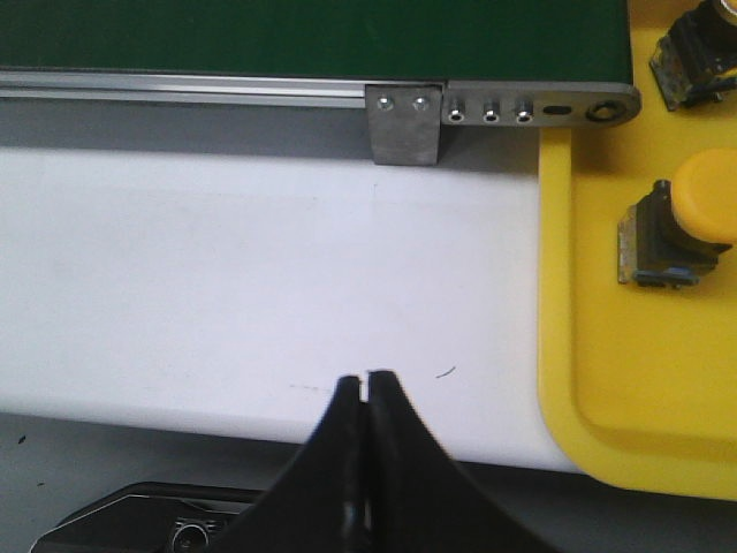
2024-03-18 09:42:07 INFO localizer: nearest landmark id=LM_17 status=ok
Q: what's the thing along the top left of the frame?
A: green conveyor belt with metal side rail
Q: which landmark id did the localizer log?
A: LM_17
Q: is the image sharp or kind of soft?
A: a bit soft and grainy
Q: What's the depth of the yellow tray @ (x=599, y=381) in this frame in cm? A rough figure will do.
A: around 26 cm
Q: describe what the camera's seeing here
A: A dark gripper points down at a white surface, with a green belt on a metal rail at the top and a yellow tray holding black parts with yellow caps on the right.
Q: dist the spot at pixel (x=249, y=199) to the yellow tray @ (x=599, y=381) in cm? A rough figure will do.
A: around 20 cm
